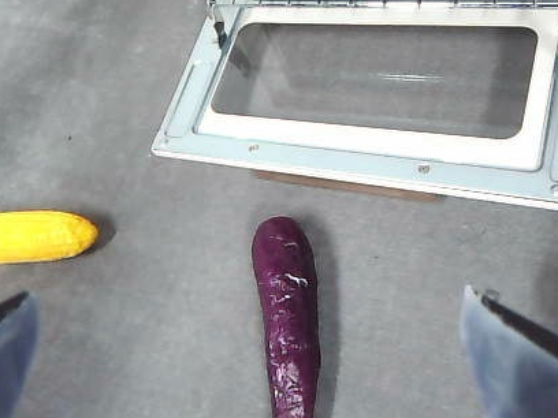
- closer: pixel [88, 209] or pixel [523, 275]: pixel [523, 275]
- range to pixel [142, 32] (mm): 575
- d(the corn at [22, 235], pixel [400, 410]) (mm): 445
